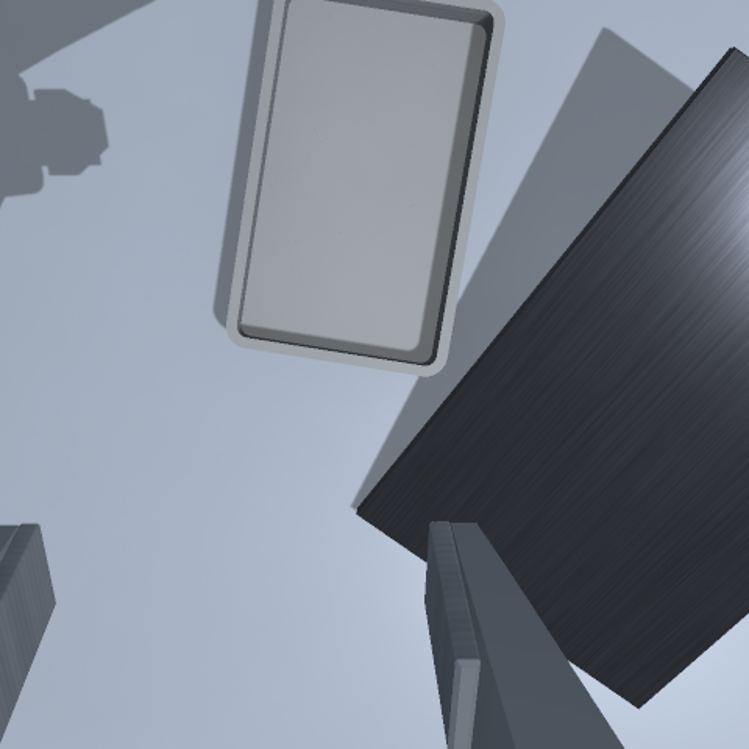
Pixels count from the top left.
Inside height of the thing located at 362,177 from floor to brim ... 1.7 cm
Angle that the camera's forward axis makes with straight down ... 6 degrees
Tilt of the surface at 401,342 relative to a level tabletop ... 0 degrees
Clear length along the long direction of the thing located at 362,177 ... 14.1 cm
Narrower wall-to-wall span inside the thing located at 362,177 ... 8.2 cm
